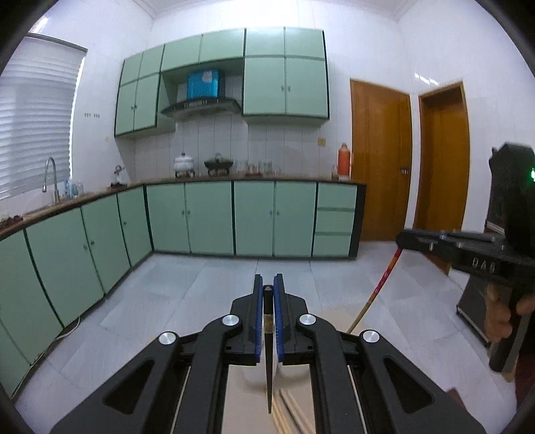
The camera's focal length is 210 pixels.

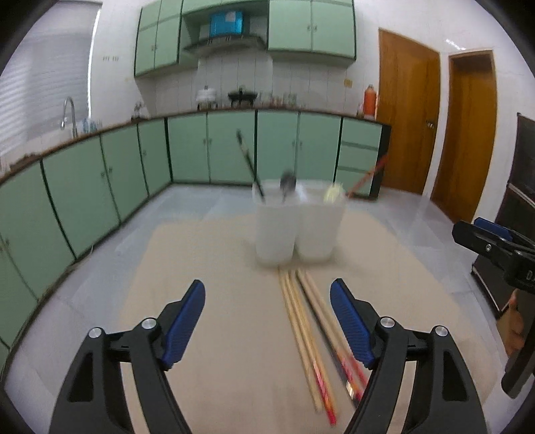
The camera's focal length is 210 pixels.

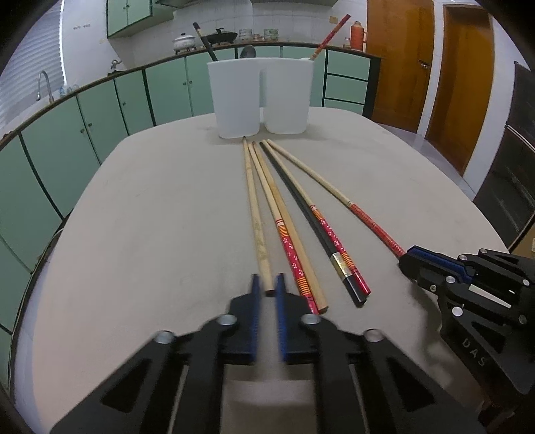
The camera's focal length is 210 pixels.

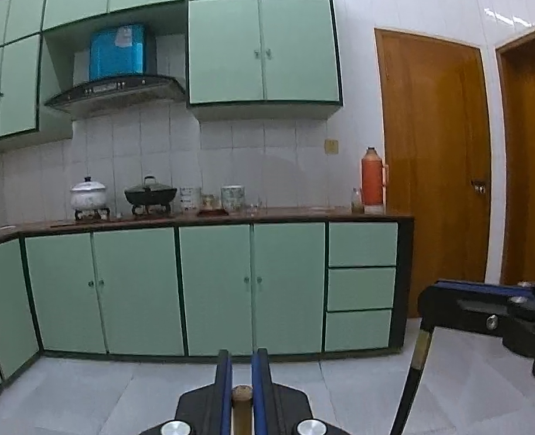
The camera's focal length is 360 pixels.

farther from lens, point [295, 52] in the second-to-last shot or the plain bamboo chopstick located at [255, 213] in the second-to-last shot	Point [295, 52] in the second-to-last shot
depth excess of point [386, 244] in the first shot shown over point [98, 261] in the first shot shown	3.8 feet
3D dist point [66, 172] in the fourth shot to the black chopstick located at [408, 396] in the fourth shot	8.1 feet
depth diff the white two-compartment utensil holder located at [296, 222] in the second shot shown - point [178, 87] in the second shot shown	-5.2 feet
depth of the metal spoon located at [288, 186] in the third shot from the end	1.1 feet
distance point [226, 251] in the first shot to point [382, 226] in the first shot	6.2 feet
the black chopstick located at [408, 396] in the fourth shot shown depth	0.7 feet
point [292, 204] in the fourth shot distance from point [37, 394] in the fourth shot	6.0 feet
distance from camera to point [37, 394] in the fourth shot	4.4 feet
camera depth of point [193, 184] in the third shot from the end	6.7 feet
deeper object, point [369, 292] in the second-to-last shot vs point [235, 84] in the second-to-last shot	Point [235, 84] in the second-to-last shot
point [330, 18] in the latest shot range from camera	5.5 feet
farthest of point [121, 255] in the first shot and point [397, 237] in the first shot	Point [121, 255] in the first shot
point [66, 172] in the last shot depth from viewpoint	7.1 feet
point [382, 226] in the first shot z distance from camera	7.5 feet
